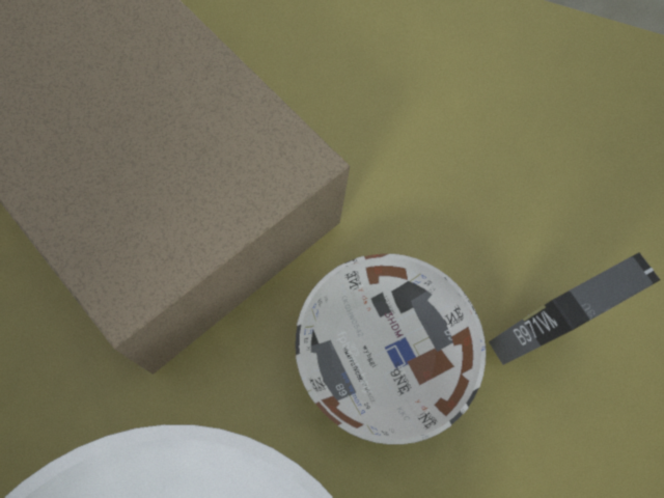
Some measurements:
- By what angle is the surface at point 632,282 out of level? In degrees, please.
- 0 deg
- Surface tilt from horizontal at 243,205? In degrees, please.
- 0 deg
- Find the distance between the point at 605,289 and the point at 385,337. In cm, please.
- 9.9 cm
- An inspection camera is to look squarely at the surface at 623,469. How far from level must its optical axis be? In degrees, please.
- 90 deg
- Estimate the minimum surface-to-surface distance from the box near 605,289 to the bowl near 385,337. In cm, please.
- 1.1 cm
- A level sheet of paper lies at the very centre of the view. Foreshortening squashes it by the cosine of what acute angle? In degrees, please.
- 22 deg
